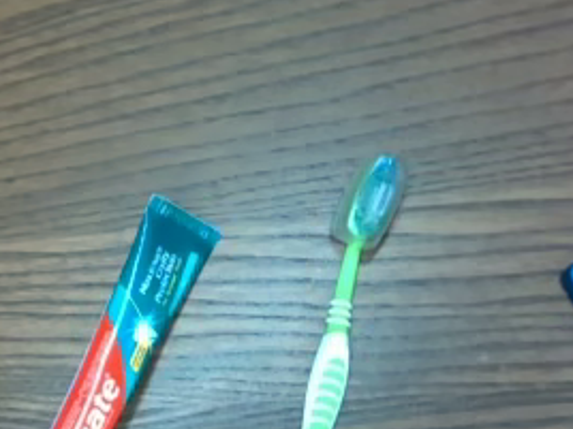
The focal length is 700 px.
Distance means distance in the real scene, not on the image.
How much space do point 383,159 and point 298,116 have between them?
1.81 inches

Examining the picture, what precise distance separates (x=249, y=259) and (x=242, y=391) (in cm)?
5.1

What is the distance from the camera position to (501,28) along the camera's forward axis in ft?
0.99

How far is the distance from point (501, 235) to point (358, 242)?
0.05 metres

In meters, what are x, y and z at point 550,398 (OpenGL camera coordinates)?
(0.089, -0.064, -0.265)

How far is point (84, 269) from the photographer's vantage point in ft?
0.91

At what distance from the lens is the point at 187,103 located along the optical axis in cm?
29.6

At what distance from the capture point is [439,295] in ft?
0.90

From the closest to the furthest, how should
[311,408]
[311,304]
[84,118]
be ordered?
[311,408] → [311,304] → [84,118]

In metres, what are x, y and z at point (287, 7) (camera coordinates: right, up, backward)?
(-0.001, 0.088, -0.306)

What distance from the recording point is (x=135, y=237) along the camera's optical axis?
281mm

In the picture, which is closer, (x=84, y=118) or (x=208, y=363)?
(x=208, y=363)

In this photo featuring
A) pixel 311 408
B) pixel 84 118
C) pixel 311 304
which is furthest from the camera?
pixel 84 118

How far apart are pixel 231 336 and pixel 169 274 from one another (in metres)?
0.03

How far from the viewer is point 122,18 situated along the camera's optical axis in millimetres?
307

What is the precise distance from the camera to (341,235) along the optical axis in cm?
27.3

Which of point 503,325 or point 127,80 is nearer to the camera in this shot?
point 503,325

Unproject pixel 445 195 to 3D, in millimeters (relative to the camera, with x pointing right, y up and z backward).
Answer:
(58, 7, -284)

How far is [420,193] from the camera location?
11.19 inches

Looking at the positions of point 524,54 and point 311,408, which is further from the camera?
point 524,54

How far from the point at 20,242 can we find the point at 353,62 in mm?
158

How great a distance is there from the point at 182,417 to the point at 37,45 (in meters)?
0.18

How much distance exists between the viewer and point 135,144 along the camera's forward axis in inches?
11.47
